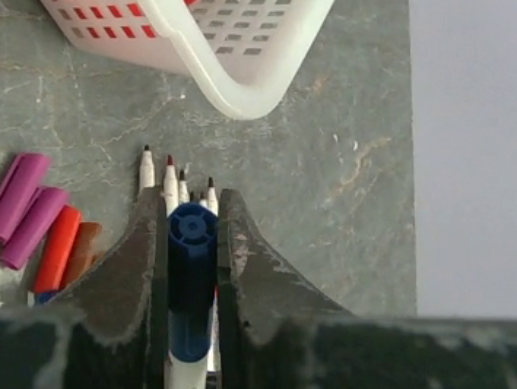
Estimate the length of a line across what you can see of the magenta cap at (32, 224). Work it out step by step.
Real span ≈ 4.1 cm
Edge pixels: (6, 265), (57, 187)
Apparent span = √((57 - 6)² + (265 - 187)²) = 93 px
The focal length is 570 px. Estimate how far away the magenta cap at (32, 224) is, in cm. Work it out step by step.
Distance = focal length × real span / apparent span = 570 × 4.1 / 93 = 25.1 cm
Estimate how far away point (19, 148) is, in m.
0.262
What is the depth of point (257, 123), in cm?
42.7
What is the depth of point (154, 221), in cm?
11.7
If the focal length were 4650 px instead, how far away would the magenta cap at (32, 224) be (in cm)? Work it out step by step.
Distance = focal length × real span / apparent span = 4650 × 4.1 / 93 = 205.0 cm
